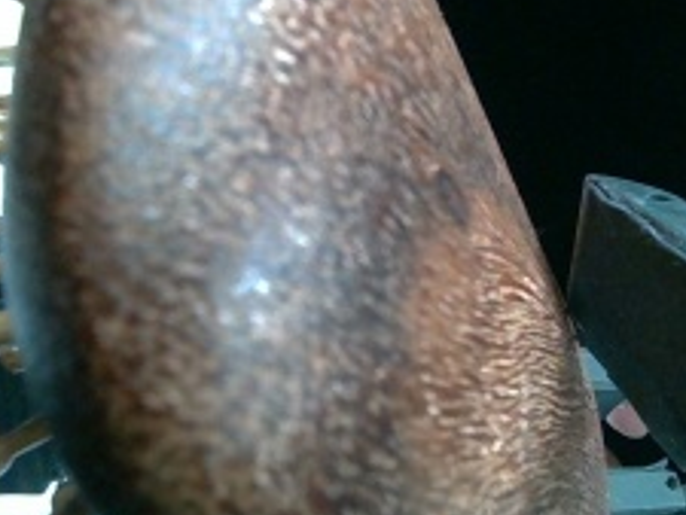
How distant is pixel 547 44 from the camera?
1132mm

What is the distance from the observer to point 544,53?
113.9 cm

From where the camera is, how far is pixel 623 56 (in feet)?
3.552

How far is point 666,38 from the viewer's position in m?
1.042

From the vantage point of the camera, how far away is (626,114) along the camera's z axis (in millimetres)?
1110

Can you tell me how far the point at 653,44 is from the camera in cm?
105.2
